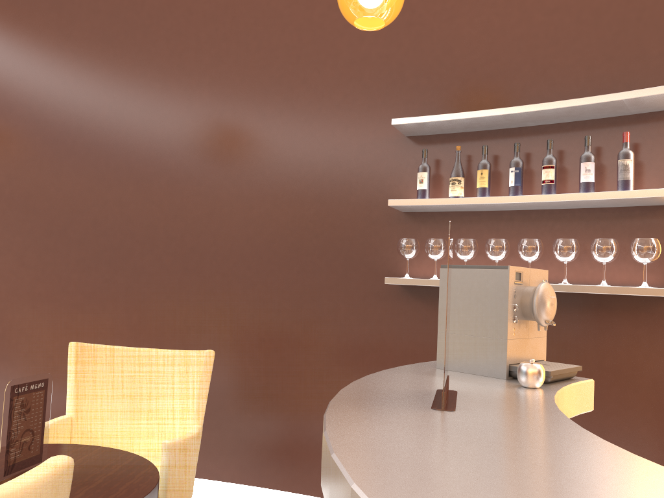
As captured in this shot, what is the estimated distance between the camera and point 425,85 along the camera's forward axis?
3.34 meters

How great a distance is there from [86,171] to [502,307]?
10.3 feet

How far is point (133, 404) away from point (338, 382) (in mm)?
1156

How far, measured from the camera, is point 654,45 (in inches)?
107

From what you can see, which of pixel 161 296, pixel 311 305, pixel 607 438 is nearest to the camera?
pixel 607 438

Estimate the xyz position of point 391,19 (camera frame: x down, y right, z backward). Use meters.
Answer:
(-1.00, 0.26, -2.50)

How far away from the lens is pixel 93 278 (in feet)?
12.6

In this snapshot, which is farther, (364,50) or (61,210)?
(61,210)

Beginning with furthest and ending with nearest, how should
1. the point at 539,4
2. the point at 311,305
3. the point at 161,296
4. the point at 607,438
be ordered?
the point at 161,296
the point at 311,305
the point at 539,4
the point at 607,438

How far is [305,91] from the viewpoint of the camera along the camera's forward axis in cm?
362

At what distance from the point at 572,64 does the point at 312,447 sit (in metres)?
2.56

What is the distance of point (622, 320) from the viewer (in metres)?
2.72

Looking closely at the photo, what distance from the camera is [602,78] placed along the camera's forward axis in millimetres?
2854

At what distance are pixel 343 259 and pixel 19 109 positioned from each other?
2.51 m

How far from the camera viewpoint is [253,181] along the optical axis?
12.1ft

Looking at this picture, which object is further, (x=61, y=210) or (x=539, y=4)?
(x=61, y=210)

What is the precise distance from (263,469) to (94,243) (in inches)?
72.7

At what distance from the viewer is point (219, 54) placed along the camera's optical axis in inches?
150

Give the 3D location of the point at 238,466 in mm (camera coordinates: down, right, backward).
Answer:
(1348, -576, -3562)

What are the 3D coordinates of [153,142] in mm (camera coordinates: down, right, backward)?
(-709, -1194, -3843)

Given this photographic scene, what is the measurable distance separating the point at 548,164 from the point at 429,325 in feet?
3.50

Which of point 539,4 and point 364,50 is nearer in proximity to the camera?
point 539,4

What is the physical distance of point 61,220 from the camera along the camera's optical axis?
3.89m
